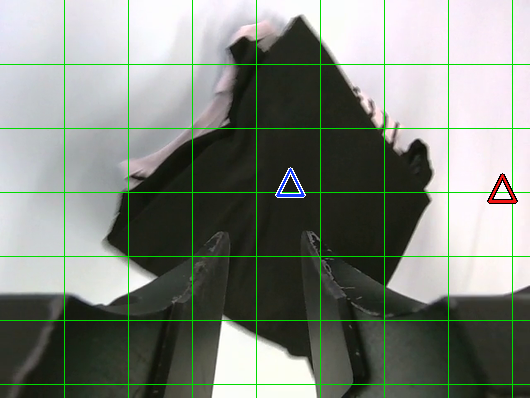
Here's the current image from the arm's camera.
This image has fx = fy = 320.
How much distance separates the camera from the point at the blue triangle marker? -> around 244 mm
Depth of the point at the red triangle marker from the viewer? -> around 440 mm
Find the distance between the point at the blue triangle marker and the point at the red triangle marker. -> around 366 mm
